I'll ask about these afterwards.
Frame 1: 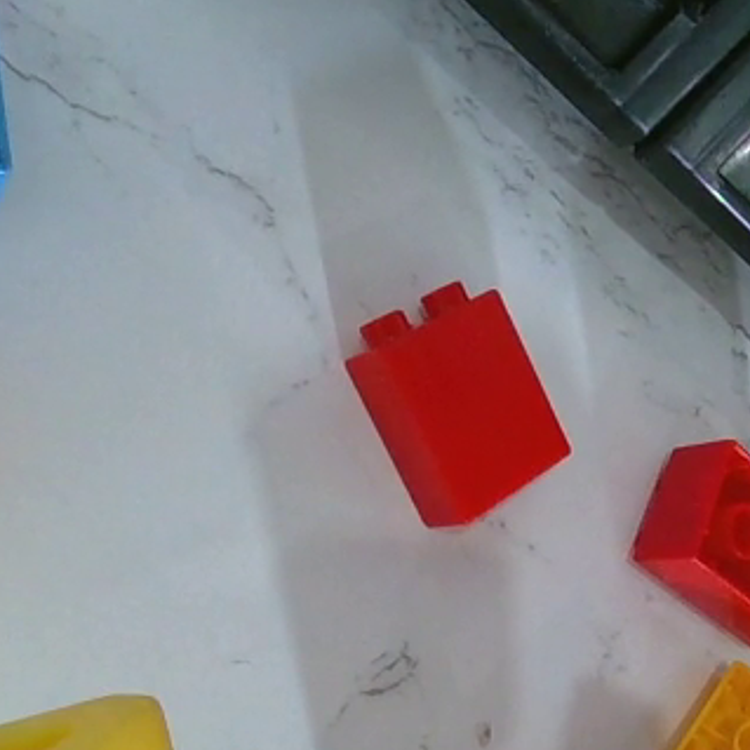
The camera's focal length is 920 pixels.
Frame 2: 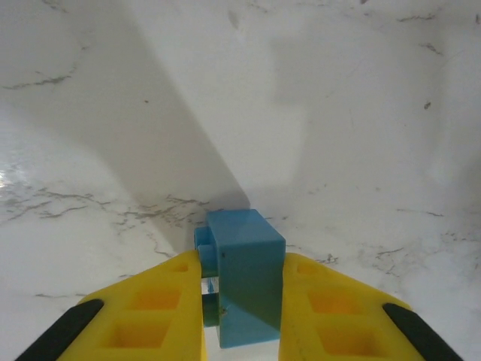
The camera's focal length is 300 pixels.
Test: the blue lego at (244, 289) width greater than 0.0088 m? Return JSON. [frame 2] {"result": true}
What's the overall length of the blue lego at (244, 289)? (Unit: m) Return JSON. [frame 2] {"result_m": 0.043}
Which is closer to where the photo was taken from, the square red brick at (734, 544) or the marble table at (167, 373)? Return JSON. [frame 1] {"result": "marble table"}
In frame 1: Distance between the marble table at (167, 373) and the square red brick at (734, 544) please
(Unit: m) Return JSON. {"result_m": 0.129}
